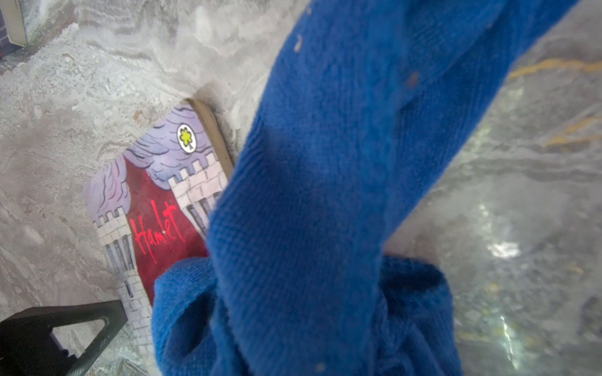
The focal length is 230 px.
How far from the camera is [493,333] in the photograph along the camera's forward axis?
82mm

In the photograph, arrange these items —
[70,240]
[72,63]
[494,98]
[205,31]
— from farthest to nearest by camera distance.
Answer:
[70,240] → [72,63] → [205,31] → [494,98]

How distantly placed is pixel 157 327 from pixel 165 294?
12 mm

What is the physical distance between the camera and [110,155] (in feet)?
0.501

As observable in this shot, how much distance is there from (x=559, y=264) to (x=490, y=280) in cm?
1.9

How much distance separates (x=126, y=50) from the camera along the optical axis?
13.1 centimetres

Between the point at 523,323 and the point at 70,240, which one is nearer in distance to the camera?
the point at 523,323

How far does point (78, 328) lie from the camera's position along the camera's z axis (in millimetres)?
210

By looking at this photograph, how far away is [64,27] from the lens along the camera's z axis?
0.151 meters

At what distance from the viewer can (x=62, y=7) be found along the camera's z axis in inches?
5.83

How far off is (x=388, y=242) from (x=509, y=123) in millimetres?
55

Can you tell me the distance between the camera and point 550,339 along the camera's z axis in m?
0.076

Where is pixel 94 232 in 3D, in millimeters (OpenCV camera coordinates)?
(-157, 32, 175)

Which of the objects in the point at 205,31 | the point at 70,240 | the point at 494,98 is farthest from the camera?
the point at 70,240

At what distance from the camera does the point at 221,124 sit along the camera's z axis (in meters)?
0.113

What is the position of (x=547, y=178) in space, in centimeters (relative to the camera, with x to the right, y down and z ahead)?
(7.7, -0.3, 6.9)

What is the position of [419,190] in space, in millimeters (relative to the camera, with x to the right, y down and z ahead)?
(41, 1, 77)

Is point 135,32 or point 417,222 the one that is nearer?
point 417,222

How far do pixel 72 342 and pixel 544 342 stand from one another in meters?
0.339

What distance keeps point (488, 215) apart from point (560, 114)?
0.111 feet

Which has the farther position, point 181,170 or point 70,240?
point 70,240

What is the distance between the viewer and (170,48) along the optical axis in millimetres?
118

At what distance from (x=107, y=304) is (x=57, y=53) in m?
0.171
